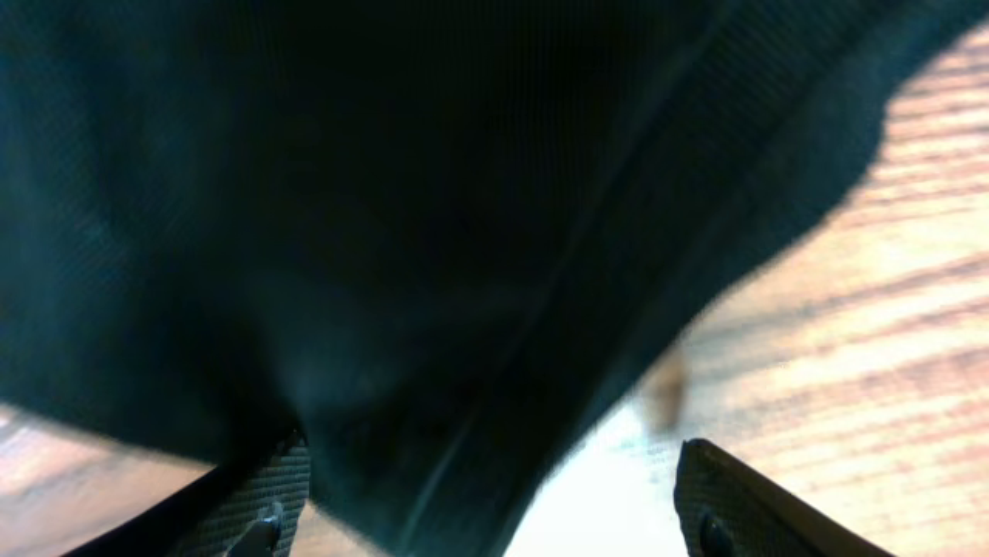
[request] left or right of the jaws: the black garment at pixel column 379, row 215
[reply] The answer is left.
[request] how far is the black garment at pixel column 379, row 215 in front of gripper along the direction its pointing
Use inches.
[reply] Estimated 0.4 in.
